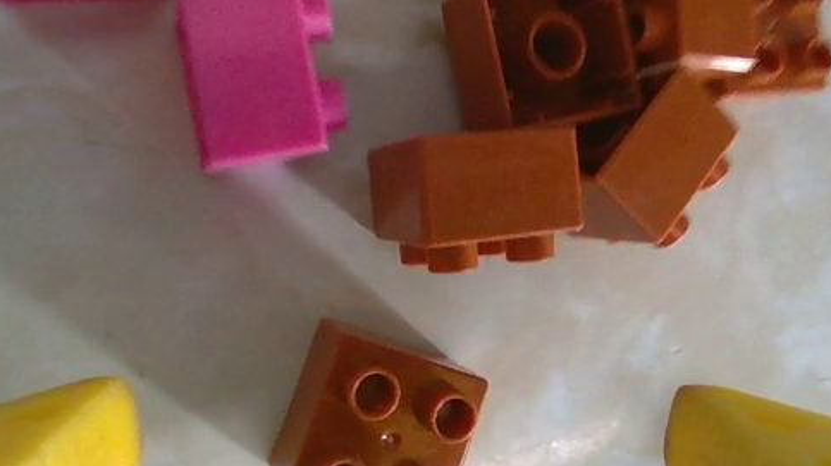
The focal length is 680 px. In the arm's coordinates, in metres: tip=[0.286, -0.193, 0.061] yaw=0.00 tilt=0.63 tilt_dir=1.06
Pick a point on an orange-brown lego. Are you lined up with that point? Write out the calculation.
Orange-brown lego: at (381, 422)
Going straight down, the gripper lands at: (346, 373)
Offset right in the image ≈ 0.006 m
Offset up in the image ≈ -0.008 m
Image right, in the arm's axes = (cos(yaw), sin(yaw)) = (cos(0.00), sin(0.00)) = (1.000, 0.000)
Image up, in the arm's axes = (-sin(yaw), cos(yaw)) = (0.000, 1.000)
Move = offset right × image right + offset up × image up = 0.006 × (1.000, 0.000) + (-0.008) × (0.000, 1.000) = (0.006, -0.008) m
New position = tip + move = (0.286, -0.193) + (0.006, -0.008) = (0.292, -0.201) m
Length of the move = √(0.006² + (-0.008)²) = 0.010 m
Lined up (within 0.02 m)? 0.010 < 0.02, so yes
